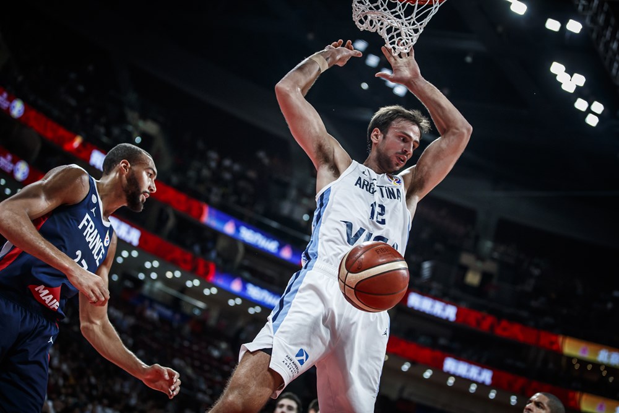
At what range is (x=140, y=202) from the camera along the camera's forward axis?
384 cm

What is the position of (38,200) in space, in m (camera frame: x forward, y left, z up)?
(3.22, 1.47, 0.03)

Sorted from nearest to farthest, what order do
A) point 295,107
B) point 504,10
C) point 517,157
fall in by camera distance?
point 295,107 → point 504,10 → point 517,157

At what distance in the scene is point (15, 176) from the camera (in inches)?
631

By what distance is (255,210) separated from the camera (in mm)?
21453

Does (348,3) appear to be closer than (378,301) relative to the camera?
No

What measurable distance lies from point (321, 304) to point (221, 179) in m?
19.2

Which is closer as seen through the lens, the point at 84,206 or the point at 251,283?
the point at 84,206

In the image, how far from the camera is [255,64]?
23.7m

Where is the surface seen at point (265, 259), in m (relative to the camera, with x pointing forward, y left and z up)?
(23.39, 1.74, -2.07)

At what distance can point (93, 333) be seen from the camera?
3.70 meters

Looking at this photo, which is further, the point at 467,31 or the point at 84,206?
the point at 467,31

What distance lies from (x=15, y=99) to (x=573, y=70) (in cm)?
1538

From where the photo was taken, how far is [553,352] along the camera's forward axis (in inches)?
941

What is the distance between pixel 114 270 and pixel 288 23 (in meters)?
10.9

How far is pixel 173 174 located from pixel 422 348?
10281mm

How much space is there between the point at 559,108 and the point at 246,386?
737 inches

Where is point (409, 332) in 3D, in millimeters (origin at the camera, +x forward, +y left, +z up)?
(22141, -3722, -4701)

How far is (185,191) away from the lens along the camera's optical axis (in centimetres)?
1933

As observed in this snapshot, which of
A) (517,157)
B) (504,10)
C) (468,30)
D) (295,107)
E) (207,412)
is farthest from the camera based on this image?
(517,157)

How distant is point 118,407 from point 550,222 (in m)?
19.5

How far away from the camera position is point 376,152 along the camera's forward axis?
145 inches

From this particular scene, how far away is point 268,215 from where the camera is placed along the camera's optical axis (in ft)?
70.6
